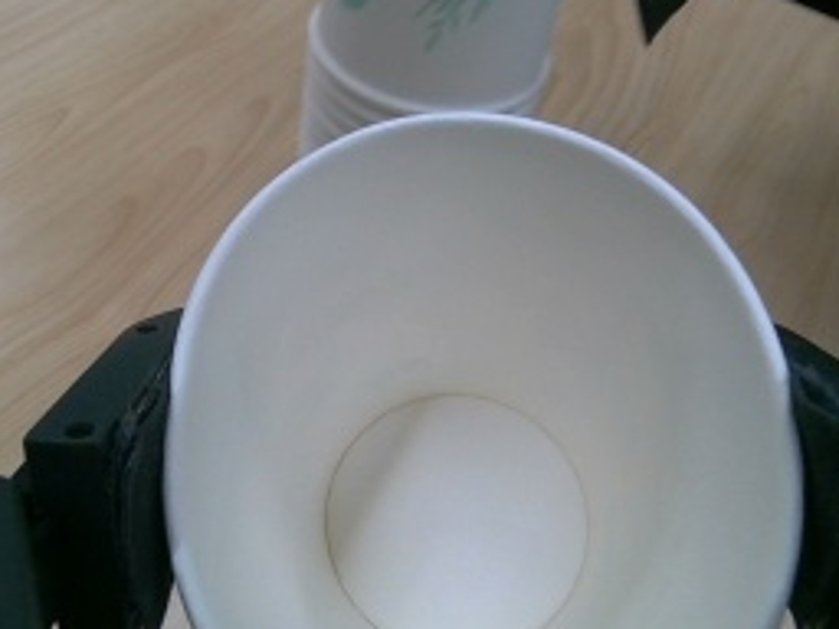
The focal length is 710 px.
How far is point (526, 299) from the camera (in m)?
0.109
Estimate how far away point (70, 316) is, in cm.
25.9
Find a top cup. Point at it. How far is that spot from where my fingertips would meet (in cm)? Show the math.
Where the fingertips would meet: at (437, 391), depth ≈ 11.4 cm
Top cup: at (437, 18), depth ≈ 17.6 cm
Forward = object depth − fingertip depth = 17.6 − 11.4 = 6.2 cm
Right of the fingertips ≈ 0.5 cm
Down from the fingertips ≈ -8.9 cm
Total distance = √(forward² + right² + down²) = √(6.2² + 0.5² + (-8.9)²) = 10.9 cm
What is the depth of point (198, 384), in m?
0.082
